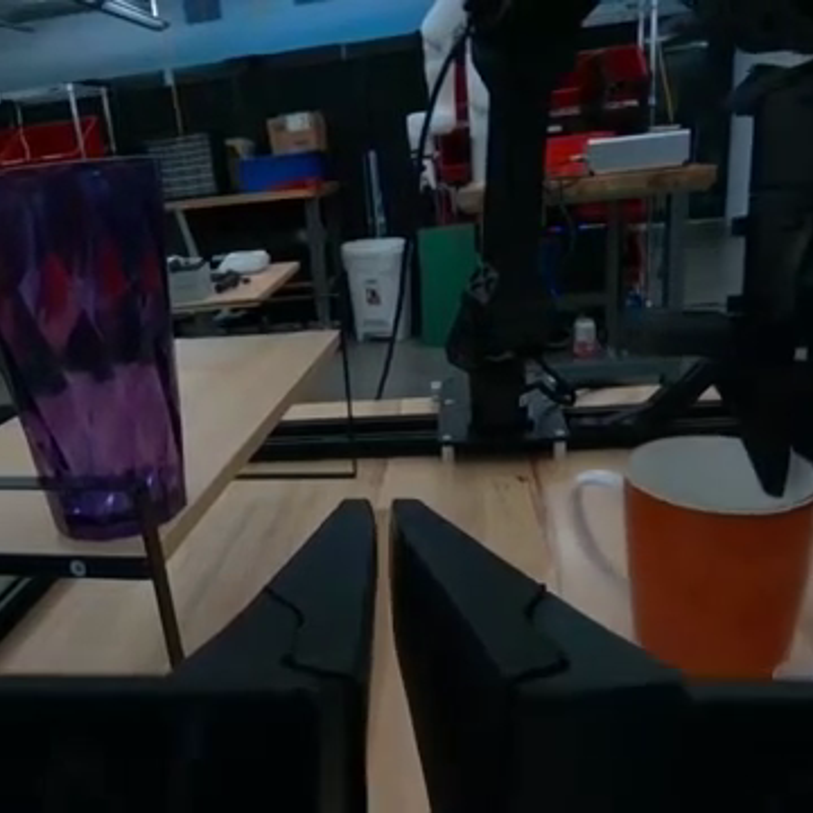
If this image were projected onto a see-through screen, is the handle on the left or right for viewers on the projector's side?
right
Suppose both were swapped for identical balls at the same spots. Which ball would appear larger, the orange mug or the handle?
the orange mug
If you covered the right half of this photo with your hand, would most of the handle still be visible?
no
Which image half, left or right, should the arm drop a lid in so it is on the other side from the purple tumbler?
right
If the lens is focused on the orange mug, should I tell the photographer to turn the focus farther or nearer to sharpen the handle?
farther
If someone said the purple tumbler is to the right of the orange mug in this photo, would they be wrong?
yes
